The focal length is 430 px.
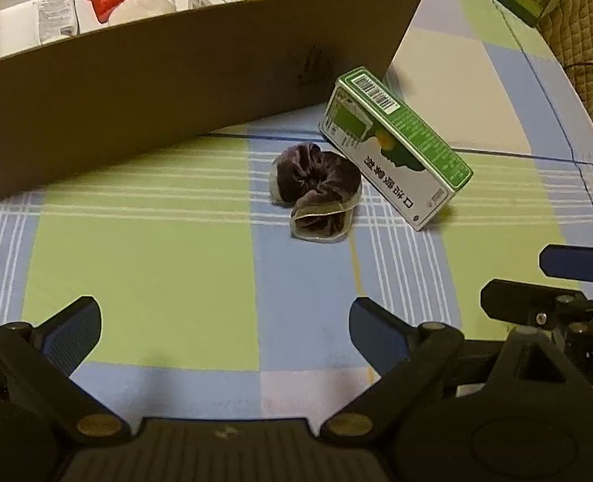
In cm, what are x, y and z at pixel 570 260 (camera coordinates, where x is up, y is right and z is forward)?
(-1.5, 15.8, 20.8)

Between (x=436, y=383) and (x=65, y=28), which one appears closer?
(x=436, y=383)

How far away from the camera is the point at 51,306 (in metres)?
0.231

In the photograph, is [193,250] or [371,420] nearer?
[371,420]

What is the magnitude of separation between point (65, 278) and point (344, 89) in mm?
228

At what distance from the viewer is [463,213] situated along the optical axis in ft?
1.099

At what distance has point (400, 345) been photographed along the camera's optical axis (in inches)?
4.42

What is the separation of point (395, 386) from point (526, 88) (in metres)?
0.492

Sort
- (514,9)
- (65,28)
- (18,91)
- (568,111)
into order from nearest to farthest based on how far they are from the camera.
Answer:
(18,91)
(65,28)
(568,111)
(514,9)

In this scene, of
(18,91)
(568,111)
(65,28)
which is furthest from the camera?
(568,111)

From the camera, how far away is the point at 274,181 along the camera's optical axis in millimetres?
285

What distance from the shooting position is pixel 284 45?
0.259 metres

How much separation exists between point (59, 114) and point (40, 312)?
0.122 meters

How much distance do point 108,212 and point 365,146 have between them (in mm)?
189

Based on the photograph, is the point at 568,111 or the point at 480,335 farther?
the point at 568,111

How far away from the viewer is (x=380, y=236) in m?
0.307

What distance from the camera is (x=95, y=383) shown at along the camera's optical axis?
218 mm

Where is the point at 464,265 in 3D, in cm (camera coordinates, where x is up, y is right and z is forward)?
(-2.0, 13.0, 31.3)

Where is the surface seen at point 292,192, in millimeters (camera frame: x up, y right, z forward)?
(32, -3, 288)

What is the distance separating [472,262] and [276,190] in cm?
16.3

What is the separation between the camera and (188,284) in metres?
0.260

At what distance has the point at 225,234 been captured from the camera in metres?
0.281

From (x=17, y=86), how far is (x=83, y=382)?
171mm
